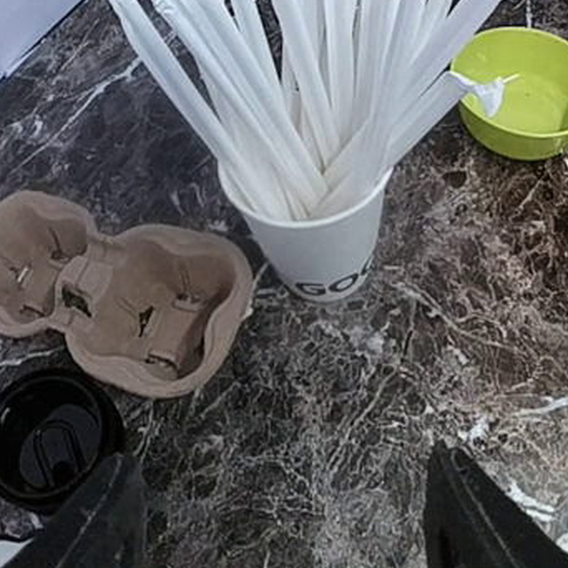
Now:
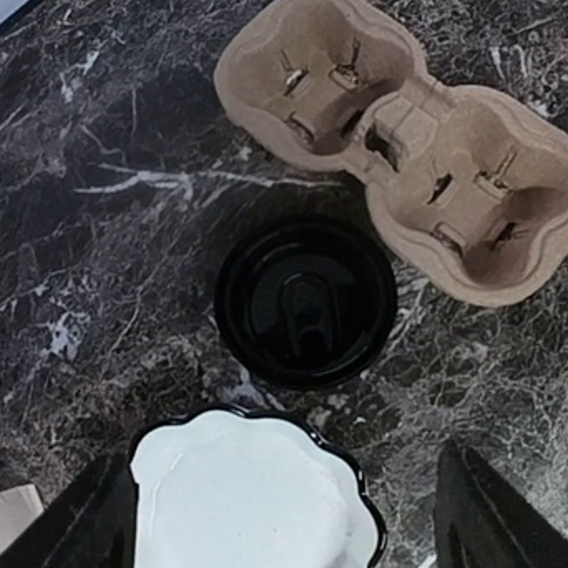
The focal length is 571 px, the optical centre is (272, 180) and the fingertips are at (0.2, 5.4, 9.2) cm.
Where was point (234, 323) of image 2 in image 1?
[0, 475]
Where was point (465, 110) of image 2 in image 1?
[135, 249]
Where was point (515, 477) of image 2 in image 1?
[293, 540]
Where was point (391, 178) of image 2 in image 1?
[87, 323]
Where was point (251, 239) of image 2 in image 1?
out of view
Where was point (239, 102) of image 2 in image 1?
out of view
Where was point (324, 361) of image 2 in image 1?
[68, 480]
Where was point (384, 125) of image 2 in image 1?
[69, 283]
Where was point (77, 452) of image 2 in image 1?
out of view
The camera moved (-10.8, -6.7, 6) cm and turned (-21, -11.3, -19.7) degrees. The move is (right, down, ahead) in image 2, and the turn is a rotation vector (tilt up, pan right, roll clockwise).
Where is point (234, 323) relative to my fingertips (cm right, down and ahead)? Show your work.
Same point in image 1: (0, 475)
Lens distortion: too large to triangulate
Estimated depth ≈ 27.8 cm
Right of the camera = (x - centre x) · depth / focal length = (234 - 272) · 27.8 / 571 = -1.9 cm
Down from the camera = (y - centre y) · depth / focal length = (323 - 180) · 27.8 / 571 = 7.0 cm
Offset = (right, down, depth) - fingertips = (-1.9, 7.0, 27.8) - (0.2, 5.4, 9.2) = (-2.1, 1.6, 18.6) cm
Between the fingers? no
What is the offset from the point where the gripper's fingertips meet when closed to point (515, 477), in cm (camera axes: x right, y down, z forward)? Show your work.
Same point in image 1: (293, 540)
Lens distortion: too large to triangulate
Estimated depth ≈ 25.4 cm
Right of the camera ≈ 12.8 cm
Down from the camera ≈ 15.7 cm
Offset = (right, down, depth) - fingertips = (12.8, 15.7, 25.4) - (0.2, 5.4, 9.2) = (12.6, 10.3, 16.2) cm
Between the fingers? no
